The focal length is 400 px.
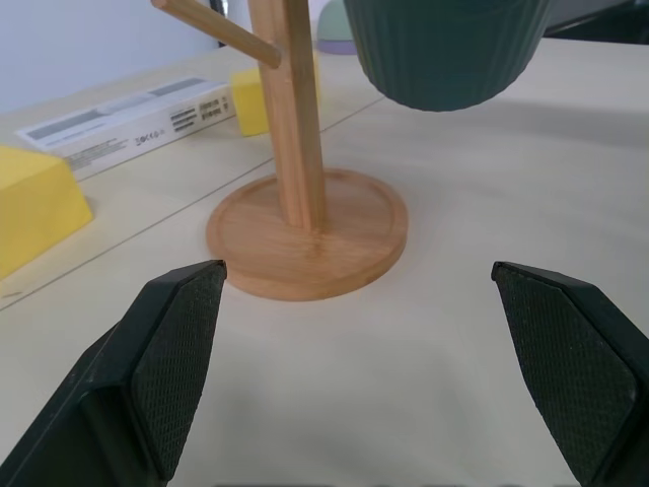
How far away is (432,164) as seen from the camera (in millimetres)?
314

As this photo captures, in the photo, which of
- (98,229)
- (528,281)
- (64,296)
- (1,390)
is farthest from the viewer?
(98,229)

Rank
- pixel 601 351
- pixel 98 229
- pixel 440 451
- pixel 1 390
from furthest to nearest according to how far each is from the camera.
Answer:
pixel 98 229 > pixel 1 390 > pixel 440 451 > pixel 601 351

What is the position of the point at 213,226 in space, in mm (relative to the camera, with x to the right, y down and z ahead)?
(-70, -11, 253)

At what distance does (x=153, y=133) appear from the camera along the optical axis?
0.373 meters

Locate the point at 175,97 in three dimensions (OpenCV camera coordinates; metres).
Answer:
(-0.147, -0.145, 0.393)

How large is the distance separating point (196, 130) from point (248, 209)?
18.6cm

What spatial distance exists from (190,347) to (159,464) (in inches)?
0.81

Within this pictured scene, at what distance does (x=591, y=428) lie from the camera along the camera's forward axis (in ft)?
0.209

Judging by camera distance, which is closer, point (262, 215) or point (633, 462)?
point (633, 462)

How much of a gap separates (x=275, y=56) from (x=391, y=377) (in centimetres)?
14.9

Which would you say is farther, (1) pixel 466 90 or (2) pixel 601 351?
(1) pixel 466 90

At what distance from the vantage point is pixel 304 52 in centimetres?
18.5

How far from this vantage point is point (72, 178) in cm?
26.9

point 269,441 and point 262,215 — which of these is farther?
point 262,215

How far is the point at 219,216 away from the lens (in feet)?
0.855

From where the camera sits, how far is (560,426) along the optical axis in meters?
0.072

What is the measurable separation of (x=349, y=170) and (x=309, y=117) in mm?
91

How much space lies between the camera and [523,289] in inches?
3.46

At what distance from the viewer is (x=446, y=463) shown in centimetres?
13.9

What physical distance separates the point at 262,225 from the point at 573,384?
7.93 inches

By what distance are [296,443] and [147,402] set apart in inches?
3.98

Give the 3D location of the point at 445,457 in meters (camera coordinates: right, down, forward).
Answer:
(0.042, 0.075, 0.140)
